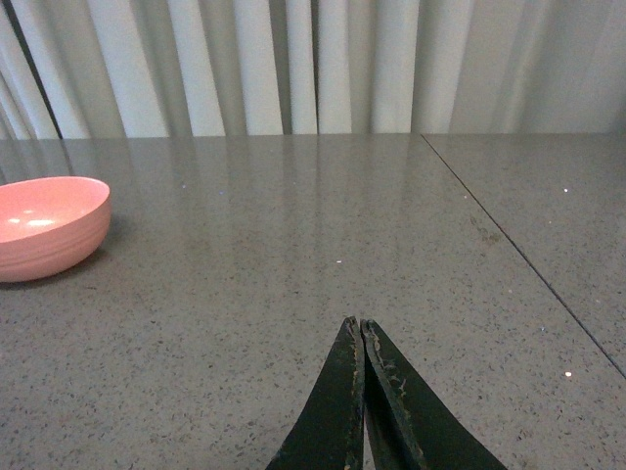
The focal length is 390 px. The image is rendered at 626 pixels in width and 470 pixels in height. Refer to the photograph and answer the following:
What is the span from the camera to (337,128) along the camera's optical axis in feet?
2.336

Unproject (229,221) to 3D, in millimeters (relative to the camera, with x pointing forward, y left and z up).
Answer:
(427, 92, 20)

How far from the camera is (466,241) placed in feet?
1.251

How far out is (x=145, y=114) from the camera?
709 millimetres

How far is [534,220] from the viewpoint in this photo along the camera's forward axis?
0.414 metres

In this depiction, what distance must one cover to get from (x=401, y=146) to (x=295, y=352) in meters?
0.477

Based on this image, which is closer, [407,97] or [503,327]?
[503,327]

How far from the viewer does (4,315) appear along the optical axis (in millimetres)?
300

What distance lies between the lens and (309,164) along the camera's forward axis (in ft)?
1.907

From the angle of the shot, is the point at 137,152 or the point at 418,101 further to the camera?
the point at 418,101

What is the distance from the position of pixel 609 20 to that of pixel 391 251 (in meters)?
0.597

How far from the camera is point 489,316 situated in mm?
288

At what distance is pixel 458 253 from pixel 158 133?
0.599 metres

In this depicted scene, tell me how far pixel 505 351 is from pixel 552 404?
0.042m

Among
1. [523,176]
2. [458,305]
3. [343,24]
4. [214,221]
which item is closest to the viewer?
[458,305]

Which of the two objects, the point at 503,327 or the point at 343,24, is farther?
the point at 343,24

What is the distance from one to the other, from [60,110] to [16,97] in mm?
79

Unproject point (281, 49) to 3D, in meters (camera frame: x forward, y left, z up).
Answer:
(0.659, 0.055, 0.324)

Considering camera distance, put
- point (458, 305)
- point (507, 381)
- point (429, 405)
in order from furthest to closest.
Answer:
1. point (458, 305)
2. point (507, 381)
3. point (429, 405)

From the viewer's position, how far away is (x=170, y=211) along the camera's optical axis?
1.493 feet

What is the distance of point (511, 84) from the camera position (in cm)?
69.3

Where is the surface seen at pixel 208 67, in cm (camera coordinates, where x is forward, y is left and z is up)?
(66.4, 18.0, 29.6)

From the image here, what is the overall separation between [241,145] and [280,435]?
0.539 metres
